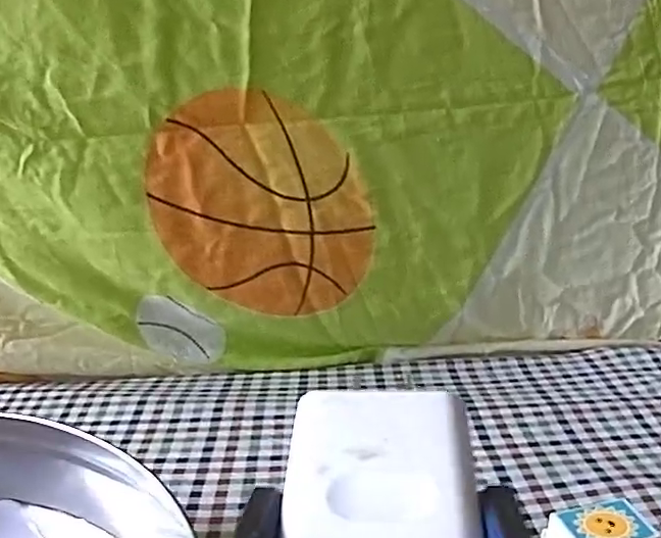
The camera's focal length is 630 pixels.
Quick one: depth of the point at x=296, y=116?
The depth is 41 cm.

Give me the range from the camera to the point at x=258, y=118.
Around 40 cm.

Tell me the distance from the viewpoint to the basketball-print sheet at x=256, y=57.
39 cm from the camera.

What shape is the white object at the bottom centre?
It is a block with rounded corners.

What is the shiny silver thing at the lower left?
It looks like a round metal plate or dish.

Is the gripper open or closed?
The gripper looks open, with its dark fingers apart on either side of a white object.

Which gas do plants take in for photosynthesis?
Carbon dioxide

